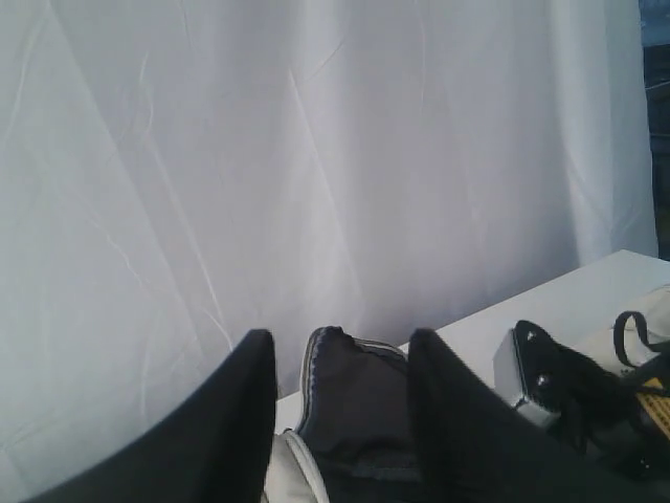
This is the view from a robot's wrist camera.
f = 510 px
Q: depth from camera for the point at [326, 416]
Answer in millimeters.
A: 456 mm or so.
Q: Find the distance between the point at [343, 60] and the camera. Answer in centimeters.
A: Around 74.9 cm.
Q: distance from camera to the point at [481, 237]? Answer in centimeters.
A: 91.1 cm or so.
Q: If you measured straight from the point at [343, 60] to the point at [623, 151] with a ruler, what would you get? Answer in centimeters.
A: It comes to 56.4 cm.
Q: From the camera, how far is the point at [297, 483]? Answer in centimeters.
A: Its depth is about 33.0 cm.
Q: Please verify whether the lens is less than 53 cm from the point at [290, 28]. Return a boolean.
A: false
